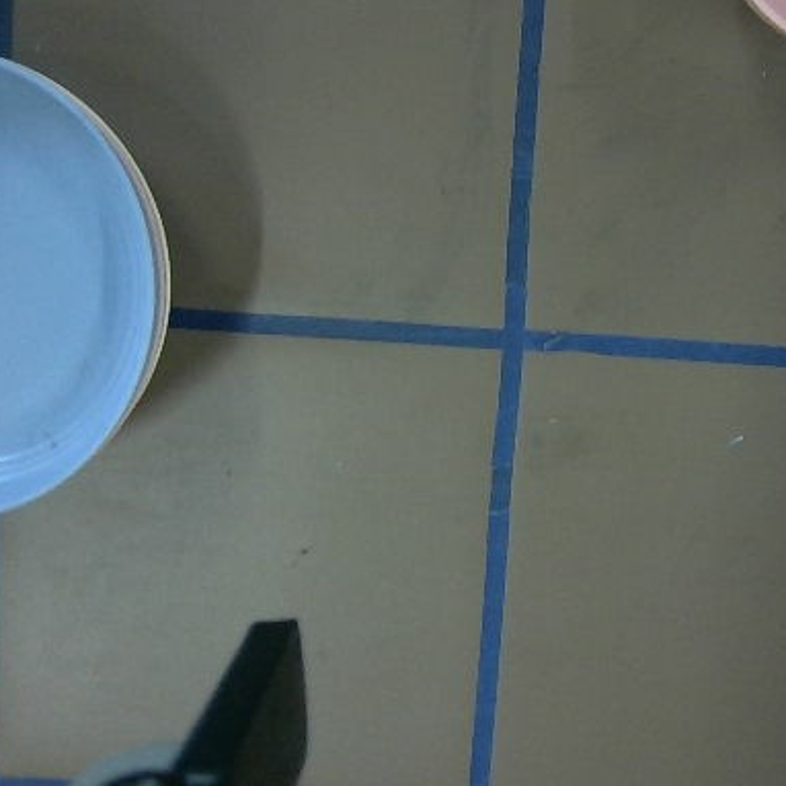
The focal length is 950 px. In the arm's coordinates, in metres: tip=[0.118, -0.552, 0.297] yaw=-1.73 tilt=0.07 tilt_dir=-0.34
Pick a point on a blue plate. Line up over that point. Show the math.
Blue plate: pixel (9, 257)
Where the gripper would land: (537, 397)
Gap right in the image ≈ -0.242 m
Gap up in the image ≈ 0.071 m
Image right, in the arm's axes = (cos(yaw), sin(yaw)) = (cos(-1.73), sin(-1.73)) = (-0.159, -0.987)
Image up, in the arm's axes = (-sin(yaw), cos(yaw)) = (0.987, -0.159)
Move = gap right · image right + gap up · image up = -0.242 · (-0.159, -0.987) + 0.071 · (0.987, -0.159) = (0.109, 0.228) m
Target = tip + move = (0.118, -0.552) + (0.109, 0.228) = (0.227, -0.324) m
Distance to move = √(0.109² + 0.228²) = 0.253 m
Lined up to begin with (within 0.02 m)? 0.253 ≥ 0.02, so no
